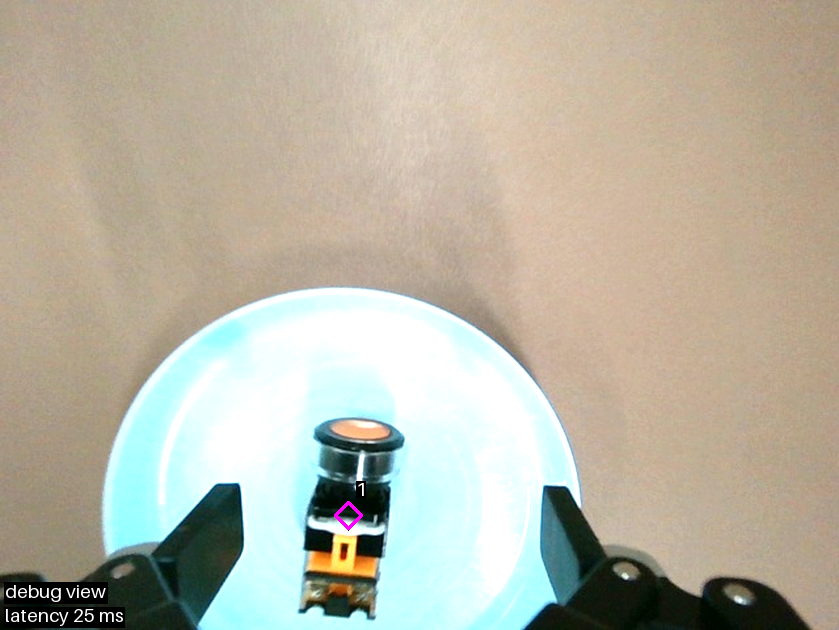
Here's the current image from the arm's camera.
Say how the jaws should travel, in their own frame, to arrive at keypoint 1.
Left by 17 millimetres, down by 10 millimetres and forward by 18 millimetres.
